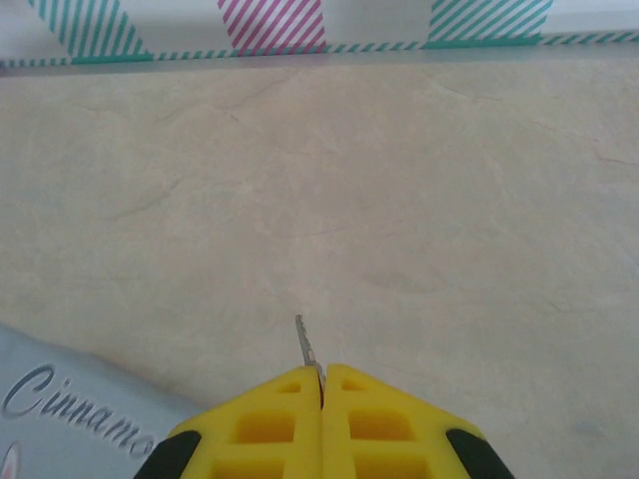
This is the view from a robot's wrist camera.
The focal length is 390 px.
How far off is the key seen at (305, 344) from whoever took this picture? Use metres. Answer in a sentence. Along the camera's viewing axis, the key seen at (305, 344) is 0.221 metres out.
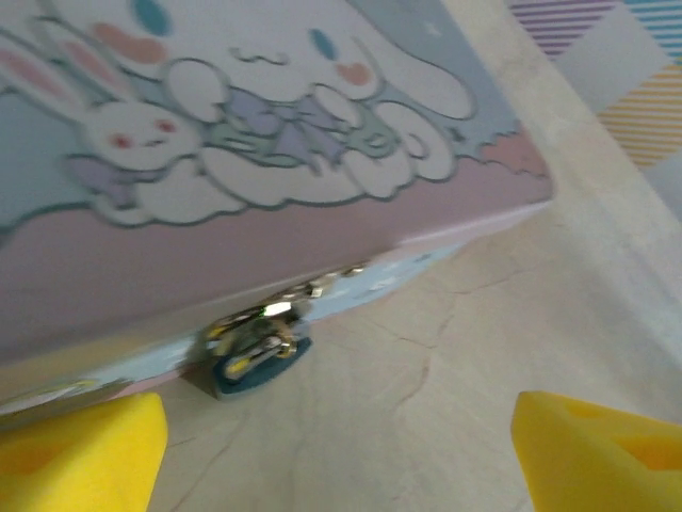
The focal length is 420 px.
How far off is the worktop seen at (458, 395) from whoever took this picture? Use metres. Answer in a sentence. Along the camera's viewing axis, the worktop seen at (458, 395) is 0.163 metres out.
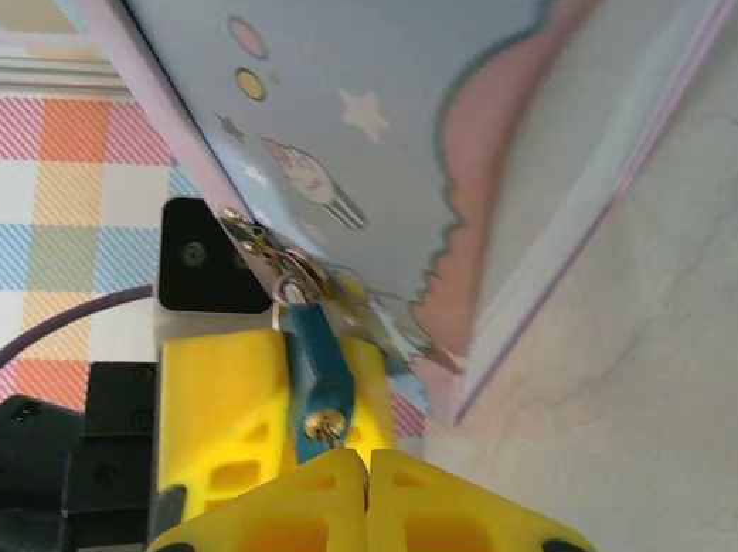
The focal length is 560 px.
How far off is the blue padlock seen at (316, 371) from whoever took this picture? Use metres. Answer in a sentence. Along the camera's viewing axis, the blue padlock seen at (316, 371) is 0.104 metres out.
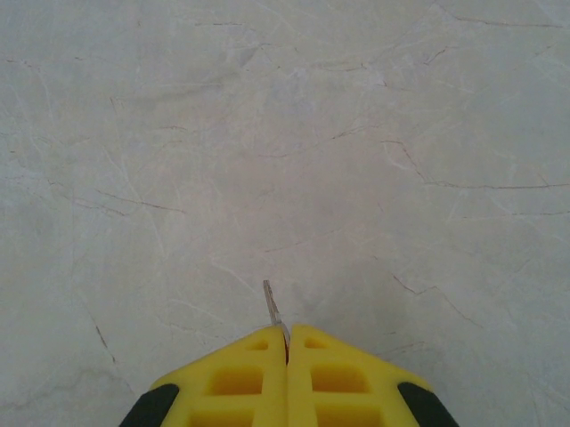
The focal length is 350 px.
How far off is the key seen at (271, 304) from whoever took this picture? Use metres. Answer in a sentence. Along the camera's viewing axis, the key seen at (271, 304) is 0.131 metres out.
